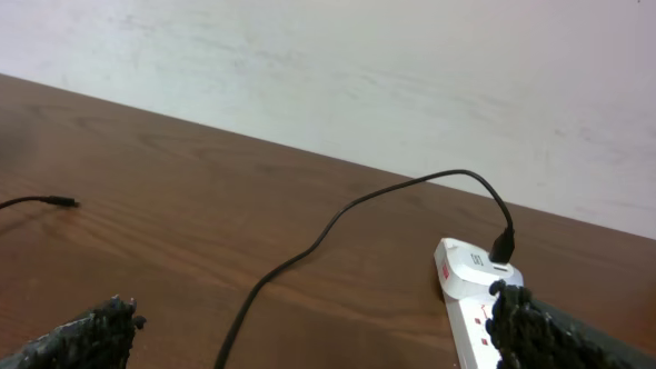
How much approach distance remains between the fingertips and the white adapter? (Unit: cm) About 19.8 cm along the axis.
Is the white adapter left or right of the robot hand? right
